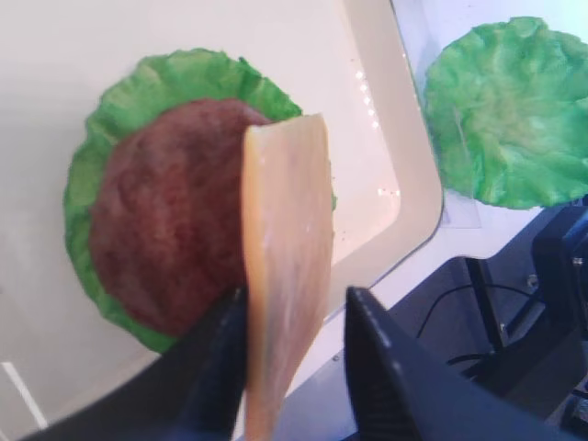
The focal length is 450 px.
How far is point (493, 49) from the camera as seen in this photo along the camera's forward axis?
0.870ft

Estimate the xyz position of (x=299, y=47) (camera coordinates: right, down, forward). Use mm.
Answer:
(2, -79, 233)

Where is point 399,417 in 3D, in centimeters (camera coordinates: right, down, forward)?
(1.9, 3.9, 8.1)

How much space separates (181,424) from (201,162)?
93 mm

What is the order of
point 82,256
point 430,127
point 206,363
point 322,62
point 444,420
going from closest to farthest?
point 444,420
point 206,363
point 82,256
point 322,62
point 430,127

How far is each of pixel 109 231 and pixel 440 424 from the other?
0.356 feet

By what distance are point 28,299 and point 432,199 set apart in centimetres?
21.2

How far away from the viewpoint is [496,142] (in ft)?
0.94

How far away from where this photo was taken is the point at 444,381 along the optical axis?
0.243 feet

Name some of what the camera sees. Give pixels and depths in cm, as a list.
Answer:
- meat patty [166, 249]: 14.3 cm

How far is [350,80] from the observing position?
25.6 cm

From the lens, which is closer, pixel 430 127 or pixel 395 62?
pixel 395 62

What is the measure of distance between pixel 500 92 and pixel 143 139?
0.22 m

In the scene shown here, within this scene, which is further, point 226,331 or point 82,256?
point 82,256

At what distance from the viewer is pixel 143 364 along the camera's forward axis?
0.19 metres

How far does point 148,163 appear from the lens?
13.7 cm

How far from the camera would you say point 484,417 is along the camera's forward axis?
6.3 cm

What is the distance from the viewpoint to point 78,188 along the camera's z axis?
0.487ft
